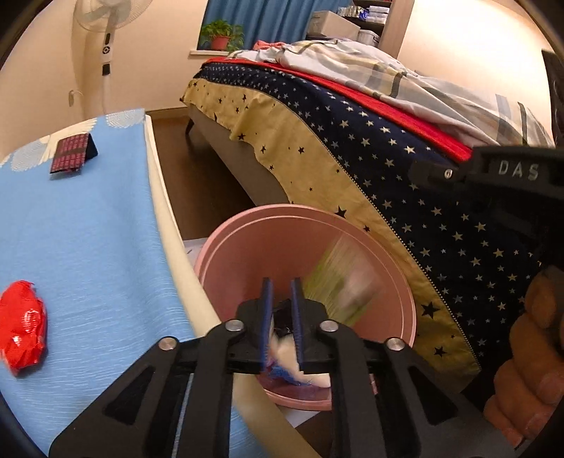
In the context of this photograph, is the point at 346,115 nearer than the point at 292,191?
Yes

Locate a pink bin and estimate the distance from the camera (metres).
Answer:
(300, 211), 0.296 metres

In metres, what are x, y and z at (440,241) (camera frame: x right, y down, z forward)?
(0.186, 0.013, 0.208)

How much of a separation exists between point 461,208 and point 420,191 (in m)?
0.055

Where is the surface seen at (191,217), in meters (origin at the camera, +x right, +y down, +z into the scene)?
(-0.291, -0.041, 0.651)

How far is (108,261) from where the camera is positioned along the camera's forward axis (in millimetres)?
131

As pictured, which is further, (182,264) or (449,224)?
(449,224)

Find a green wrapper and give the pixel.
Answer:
(338, 282)

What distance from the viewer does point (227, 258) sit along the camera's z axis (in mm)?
250

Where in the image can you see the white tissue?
[285, 352]

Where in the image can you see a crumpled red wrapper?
(21,321)

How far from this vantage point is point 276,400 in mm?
122

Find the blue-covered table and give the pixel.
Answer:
[88,229]

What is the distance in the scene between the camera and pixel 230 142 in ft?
1.902

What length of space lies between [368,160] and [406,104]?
0.152 metres

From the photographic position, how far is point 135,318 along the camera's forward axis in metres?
0.109

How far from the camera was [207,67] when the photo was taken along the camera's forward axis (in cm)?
71.0

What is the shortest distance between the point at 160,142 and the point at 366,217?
1.112 metres

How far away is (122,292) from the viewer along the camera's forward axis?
0.118m

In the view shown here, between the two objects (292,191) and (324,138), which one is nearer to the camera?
(324,138)

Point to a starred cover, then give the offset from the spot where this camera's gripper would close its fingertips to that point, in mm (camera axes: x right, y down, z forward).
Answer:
[387,148], offset (125, -131, 92)

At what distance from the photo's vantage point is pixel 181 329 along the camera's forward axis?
0.364 feet

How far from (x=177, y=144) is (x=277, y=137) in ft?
2.765
